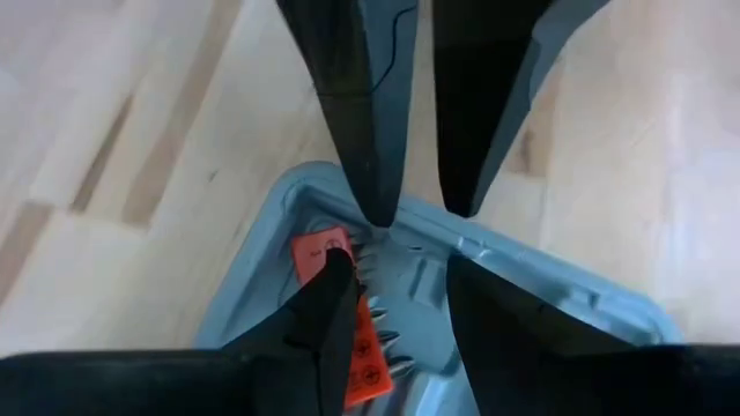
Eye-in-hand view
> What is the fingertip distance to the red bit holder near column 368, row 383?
3.5 cm
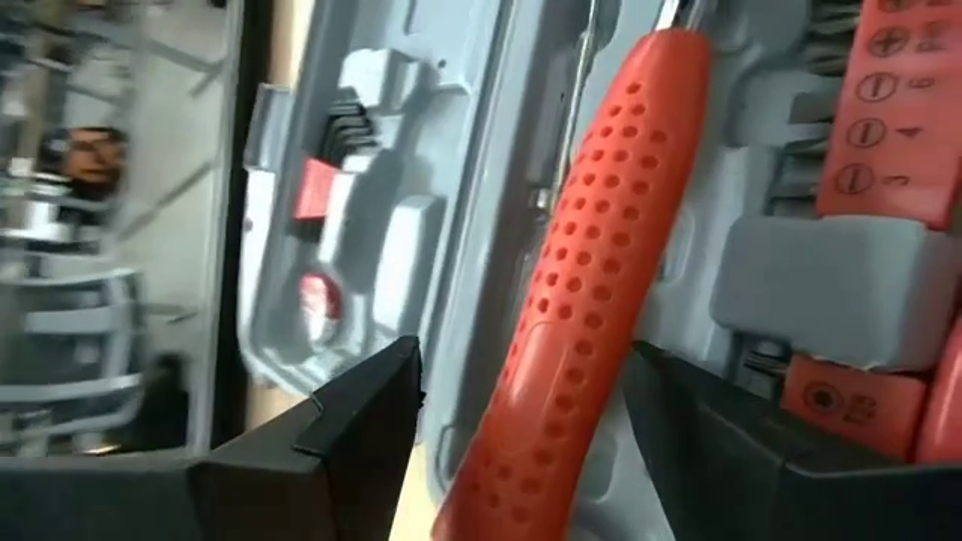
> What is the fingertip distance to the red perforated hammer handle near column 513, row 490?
3.2 cm
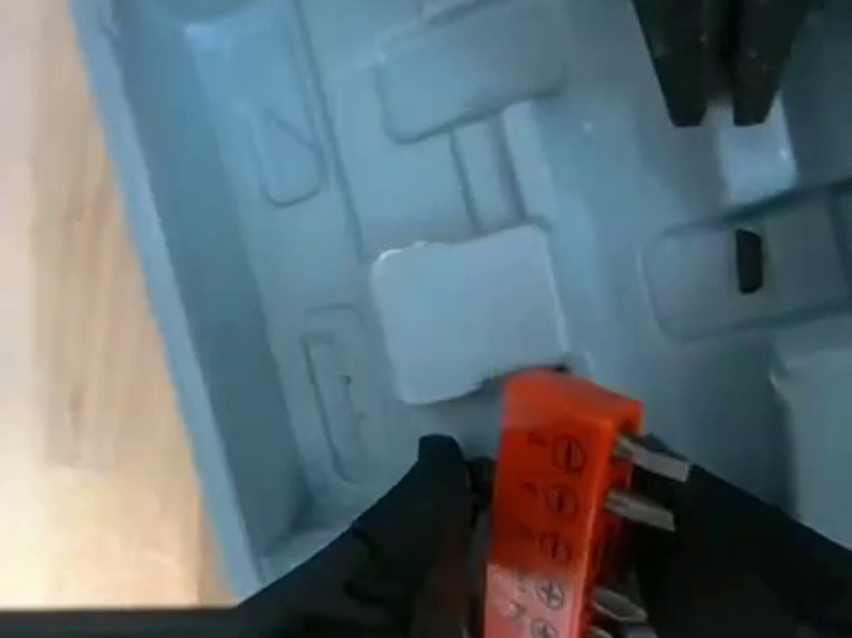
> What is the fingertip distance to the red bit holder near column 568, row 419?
2.3 cm
